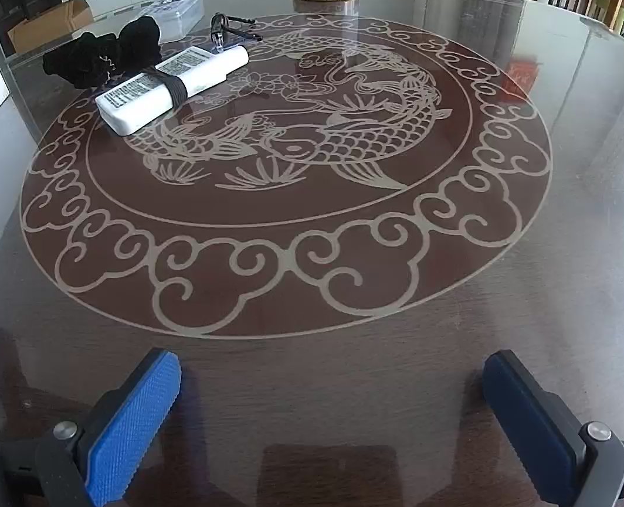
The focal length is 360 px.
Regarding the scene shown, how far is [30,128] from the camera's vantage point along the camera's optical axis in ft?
0.736

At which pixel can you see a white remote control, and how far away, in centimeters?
(170,87), 19.6 centimeters

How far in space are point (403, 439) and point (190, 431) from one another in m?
0.067

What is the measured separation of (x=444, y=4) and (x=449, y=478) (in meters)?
0.469

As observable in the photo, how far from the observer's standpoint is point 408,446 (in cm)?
9.7

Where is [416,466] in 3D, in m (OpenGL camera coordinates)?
(0.031, -0.065, -0.093)

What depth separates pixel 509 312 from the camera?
12.0cm

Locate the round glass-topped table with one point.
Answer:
[586,257]

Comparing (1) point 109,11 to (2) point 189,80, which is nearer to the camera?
(2) point 189,80

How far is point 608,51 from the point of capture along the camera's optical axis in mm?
315

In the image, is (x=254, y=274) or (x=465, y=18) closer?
(x=254, y=274)

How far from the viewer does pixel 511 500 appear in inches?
3.20

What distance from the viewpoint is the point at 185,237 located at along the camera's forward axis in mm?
147

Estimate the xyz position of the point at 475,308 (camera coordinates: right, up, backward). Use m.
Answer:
(0.060, -0.020, -0.122)

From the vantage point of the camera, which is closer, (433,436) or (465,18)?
(433,436)

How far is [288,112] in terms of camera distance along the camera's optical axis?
0.643 ft

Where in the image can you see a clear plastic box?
(176, 10)

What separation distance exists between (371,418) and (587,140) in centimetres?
22.6

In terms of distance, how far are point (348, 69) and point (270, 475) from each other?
238 millimetres

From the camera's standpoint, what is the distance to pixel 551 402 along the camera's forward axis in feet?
0.237
